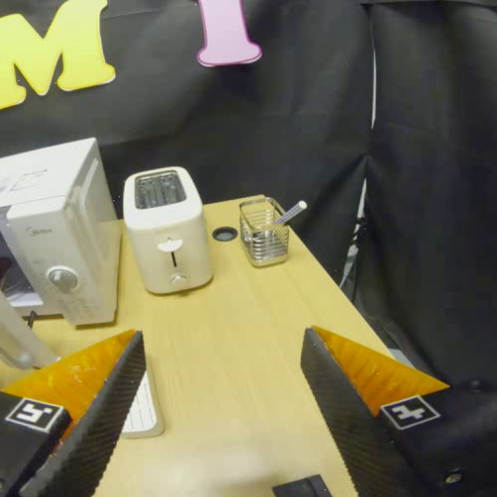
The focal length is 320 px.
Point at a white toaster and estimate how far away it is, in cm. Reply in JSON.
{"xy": [167, 231], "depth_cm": 46.8}
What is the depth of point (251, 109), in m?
0.82
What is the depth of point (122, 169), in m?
0.85
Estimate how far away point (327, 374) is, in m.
0.10
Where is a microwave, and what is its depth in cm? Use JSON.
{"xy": [18, 231], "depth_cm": 34.3}
